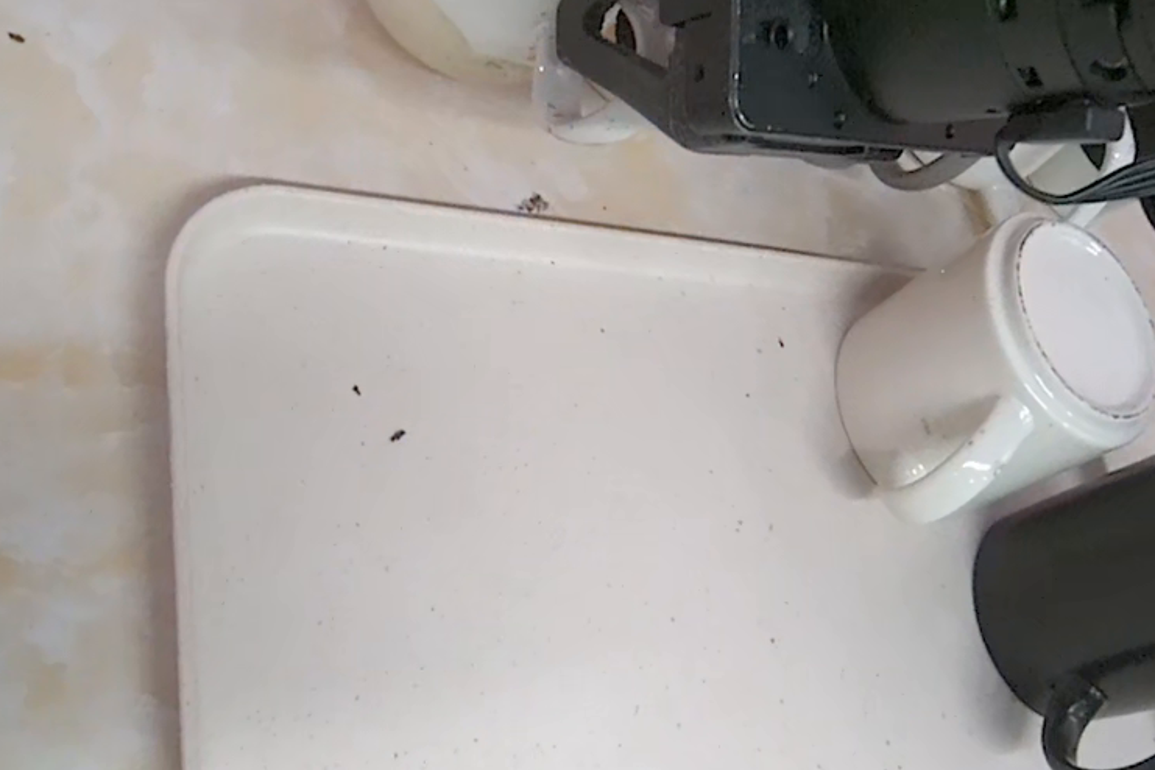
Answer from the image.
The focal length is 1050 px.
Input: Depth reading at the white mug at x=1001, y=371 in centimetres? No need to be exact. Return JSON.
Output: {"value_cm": 34}
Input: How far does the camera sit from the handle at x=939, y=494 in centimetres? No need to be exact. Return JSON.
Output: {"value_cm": 35}
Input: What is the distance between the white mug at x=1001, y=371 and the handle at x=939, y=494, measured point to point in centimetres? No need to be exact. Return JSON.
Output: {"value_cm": 4}
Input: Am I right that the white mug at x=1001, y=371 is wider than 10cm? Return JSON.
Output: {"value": false}
